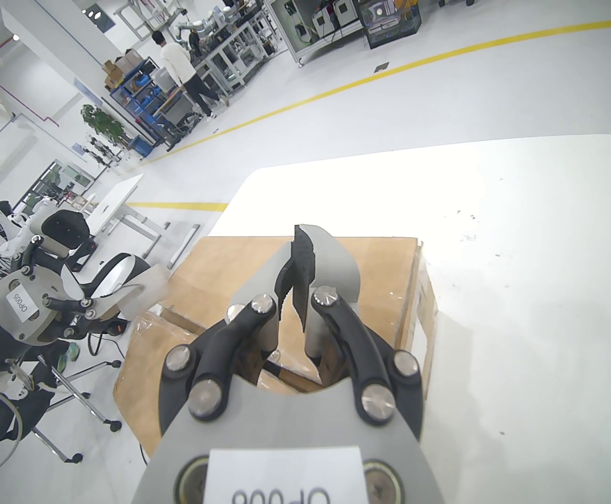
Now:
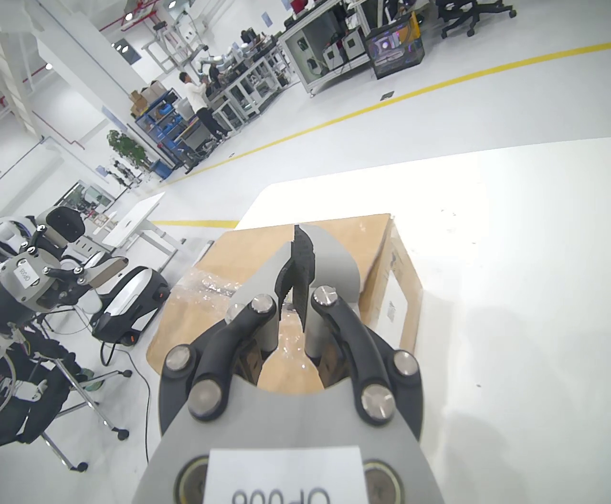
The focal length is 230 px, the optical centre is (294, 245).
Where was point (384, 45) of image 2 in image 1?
[379, 11]
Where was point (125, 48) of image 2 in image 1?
[97, 15]
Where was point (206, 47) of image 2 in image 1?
[185, 11]
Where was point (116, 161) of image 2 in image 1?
[93, 138]
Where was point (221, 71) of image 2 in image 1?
[202, 37]
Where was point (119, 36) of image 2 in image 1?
[90, 2]
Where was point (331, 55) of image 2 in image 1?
[321, 21]
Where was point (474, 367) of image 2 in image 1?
[498, 410]
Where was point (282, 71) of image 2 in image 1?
[268, 38]
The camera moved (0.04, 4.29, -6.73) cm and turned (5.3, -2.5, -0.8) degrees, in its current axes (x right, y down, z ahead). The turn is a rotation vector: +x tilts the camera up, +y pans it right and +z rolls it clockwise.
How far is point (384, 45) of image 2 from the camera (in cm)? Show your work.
In image 1: (379, 11)
Lens distortion: too large to triangulate
Depth by eye ≈ 217.6 cm
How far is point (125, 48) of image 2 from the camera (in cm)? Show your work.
In image 1: (97, 15)
Lens distortion: too large to triangulate
Depth by eye ≈ 510.1 cm
